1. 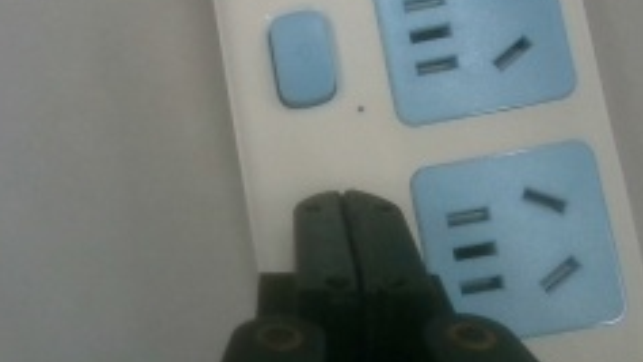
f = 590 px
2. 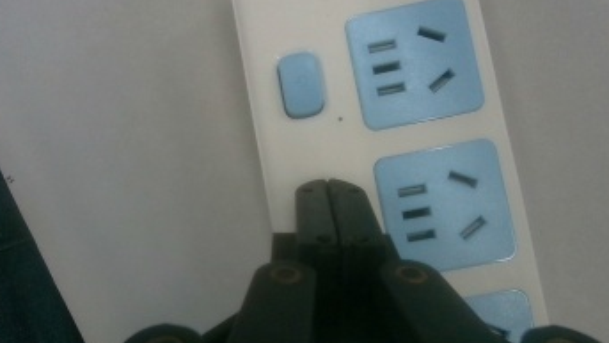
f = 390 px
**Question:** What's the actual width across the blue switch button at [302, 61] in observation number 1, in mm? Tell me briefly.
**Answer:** 12 mm

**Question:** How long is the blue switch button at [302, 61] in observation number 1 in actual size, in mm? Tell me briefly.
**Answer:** Roughly 18 mm.

